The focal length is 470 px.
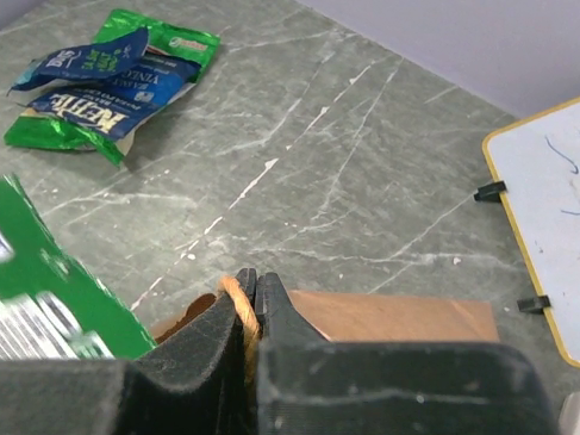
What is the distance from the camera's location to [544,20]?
1.876ft

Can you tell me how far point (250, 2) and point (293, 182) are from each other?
361 millimetres

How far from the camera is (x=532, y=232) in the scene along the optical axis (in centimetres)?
54.3

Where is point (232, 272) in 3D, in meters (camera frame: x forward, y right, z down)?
(0.544, -0.067, 0.064)

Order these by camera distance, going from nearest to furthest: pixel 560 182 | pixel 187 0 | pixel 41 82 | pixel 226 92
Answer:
pixel 560 182 → pixel 41 82 → pixel 226 92 → pixel 187 0

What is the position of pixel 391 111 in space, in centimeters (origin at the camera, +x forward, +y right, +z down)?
(67.1, 14.4, -15.1)

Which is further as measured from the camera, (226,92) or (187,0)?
(187,0)

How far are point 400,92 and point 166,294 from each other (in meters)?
0.437

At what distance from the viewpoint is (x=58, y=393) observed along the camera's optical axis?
0.038 meters

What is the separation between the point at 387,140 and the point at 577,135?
223mm

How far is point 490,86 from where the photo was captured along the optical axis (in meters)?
0.679

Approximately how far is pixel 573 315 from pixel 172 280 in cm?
43.8

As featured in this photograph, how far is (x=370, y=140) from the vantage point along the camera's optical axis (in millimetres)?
645

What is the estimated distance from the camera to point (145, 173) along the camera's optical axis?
0.607 metres

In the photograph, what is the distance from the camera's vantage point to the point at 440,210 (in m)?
0.596

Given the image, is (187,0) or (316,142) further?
(187,0)

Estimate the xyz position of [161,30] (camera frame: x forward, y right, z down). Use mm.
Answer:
(717, -199, -288)

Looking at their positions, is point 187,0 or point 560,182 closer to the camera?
point 560,182

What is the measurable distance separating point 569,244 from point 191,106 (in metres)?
0.507

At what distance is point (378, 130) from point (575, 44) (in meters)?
0.253

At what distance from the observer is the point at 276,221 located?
580mm

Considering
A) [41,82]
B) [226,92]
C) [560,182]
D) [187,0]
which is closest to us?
[560,182]

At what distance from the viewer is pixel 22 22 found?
0.741 meters
